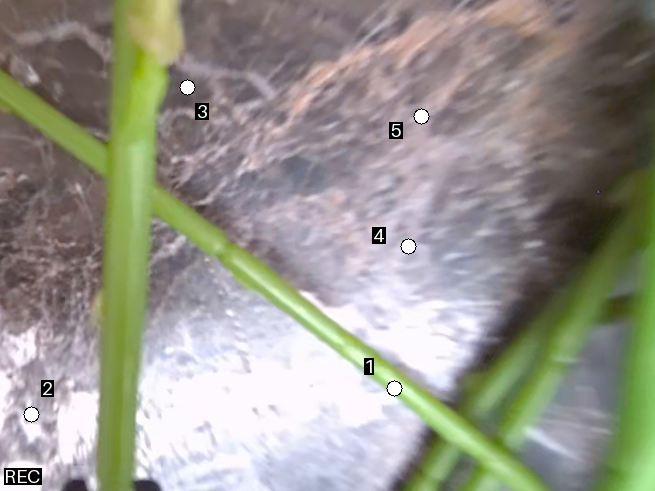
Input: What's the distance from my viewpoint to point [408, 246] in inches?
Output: 5.8 inches.
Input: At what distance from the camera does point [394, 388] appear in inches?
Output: 5.6 inches.
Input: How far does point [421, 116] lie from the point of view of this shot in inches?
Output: 5.5 inches.
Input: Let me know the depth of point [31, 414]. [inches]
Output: 5.0 inches.
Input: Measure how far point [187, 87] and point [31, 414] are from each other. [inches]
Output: 2.9 inches.
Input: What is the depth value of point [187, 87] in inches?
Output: 4.8 inches.
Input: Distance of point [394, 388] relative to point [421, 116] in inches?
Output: 2.0 inches.
